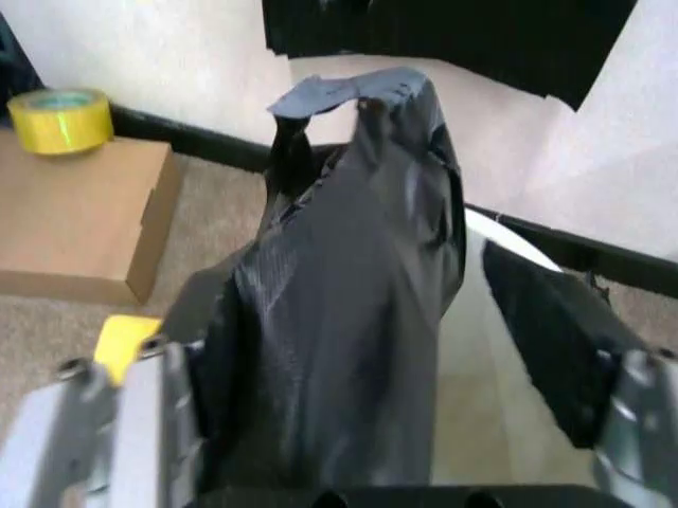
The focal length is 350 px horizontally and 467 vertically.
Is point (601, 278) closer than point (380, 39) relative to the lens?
No

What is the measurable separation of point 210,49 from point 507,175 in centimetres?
42.5

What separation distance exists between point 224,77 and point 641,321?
2.222 ft

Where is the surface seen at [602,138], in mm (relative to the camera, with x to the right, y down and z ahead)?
(314, -103, 399)

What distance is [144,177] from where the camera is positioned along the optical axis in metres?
0.508

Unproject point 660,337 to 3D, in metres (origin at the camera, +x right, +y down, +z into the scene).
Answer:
(0.483, 0.091, 0.504)

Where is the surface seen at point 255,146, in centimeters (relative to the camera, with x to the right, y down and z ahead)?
(-12.8, -13.3, 55.9)

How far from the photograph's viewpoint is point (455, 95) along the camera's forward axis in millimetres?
421

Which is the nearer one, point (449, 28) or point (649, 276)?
point (449, 28)

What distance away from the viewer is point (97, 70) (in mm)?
541

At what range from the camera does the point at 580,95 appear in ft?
1.056

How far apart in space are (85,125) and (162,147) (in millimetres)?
107

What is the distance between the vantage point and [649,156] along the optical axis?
0.397 m

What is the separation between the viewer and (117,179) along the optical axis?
503 millimetres

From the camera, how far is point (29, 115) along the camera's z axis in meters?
0.477

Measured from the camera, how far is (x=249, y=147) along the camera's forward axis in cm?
56.2

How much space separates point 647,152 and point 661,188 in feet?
0.178

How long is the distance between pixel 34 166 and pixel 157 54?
220 millimetres

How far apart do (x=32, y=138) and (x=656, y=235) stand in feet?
2.879

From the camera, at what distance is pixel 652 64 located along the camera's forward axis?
34.0cm

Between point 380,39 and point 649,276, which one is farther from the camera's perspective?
point 649,276
